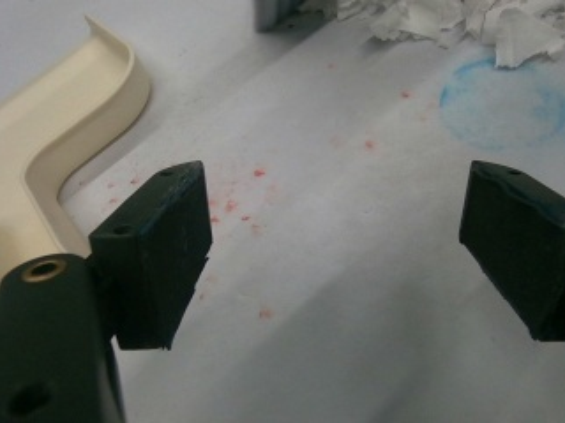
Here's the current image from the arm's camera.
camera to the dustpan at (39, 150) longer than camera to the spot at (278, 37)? Nope
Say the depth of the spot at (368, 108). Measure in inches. 6in
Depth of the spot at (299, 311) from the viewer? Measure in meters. 0.12m
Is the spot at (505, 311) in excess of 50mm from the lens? Yep
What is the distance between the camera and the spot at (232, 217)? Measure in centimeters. 15cm
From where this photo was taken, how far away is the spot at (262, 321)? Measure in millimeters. 123mm
